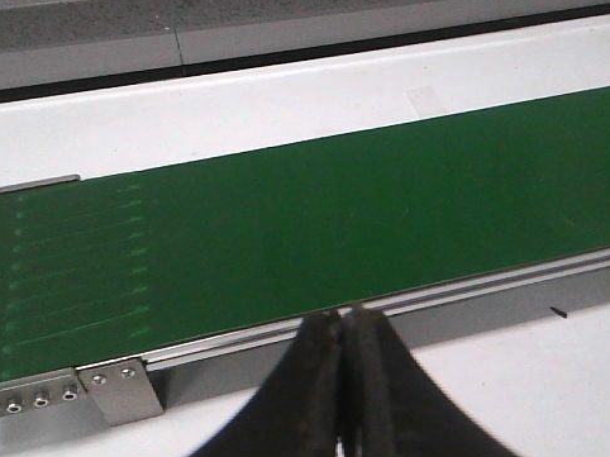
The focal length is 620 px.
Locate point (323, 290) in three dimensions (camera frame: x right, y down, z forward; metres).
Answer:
(0.011, 0.037, 0.375)

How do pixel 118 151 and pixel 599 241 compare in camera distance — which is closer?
pixel 599 241

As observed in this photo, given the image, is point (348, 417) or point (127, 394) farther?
point (127, 394)

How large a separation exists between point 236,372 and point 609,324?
0.849 ft

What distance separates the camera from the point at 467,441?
75 mm

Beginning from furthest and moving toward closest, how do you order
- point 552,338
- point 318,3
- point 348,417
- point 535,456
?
point 318,3
point 552,338
point 535,456
point 348,417

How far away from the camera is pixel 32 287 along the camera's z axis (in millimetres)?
390

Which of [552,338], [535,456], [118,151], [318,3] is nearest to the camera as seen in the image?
[535,456]

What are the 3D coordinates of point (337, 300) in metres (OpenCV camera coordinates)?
(0.019, 0.043, 0.370)

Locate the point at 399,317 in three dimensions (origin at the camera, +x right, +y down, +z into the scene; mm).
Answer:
(66, 62, 435)

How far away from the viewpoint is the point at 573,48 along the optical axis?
25.10 inches

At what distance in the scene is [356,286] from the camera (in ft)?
1.233

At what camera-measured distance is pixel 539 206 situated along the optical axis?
0.409m

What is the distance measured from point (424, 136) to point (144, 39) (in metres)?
0.300

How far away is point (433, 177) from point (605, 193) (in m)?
0.116

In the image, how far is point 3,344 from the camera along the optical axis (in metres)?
0.364

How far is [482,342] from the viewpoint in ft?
1.384

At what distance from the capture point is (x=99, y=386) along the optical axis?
364 mm

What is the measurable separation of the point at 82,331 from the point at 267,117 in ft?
0.944

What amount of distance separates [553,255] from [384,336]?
31.2 centimetres

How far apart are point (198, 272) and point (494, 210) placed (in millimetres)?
197

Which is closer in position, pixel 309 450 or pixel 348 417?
pixel 309 450

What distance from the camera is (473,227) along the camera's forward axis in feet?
1.313
